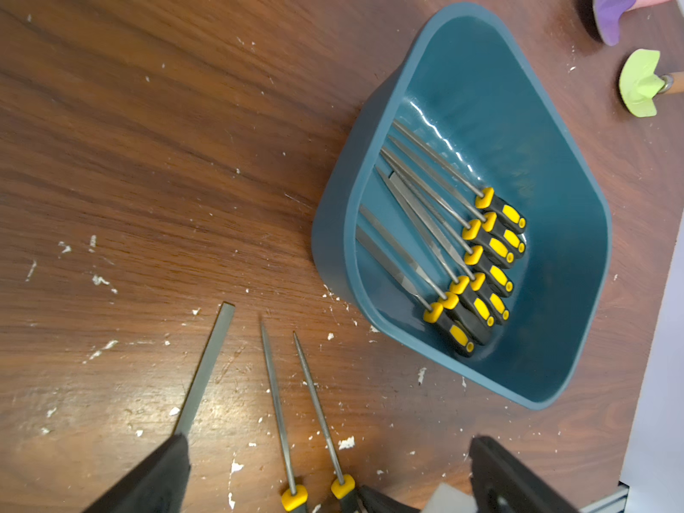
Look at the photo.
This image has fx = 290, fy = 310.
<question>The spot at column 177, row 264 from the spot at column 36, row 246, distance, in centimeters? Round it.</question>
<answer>6</answer>
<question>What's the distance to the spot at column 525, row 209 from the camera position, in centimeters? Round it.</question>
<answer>29</answer>
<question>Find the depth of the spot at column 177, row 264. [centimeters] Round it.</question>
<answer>15</answer>
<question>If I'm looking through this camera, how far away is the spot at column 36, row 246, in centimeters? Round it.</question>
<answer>12</answer>
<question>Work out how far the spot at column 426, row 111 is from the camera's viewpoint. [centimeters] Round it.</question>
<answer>23</answer>
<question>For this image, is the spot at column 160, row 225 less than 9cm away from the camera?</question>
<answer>No.</answer>
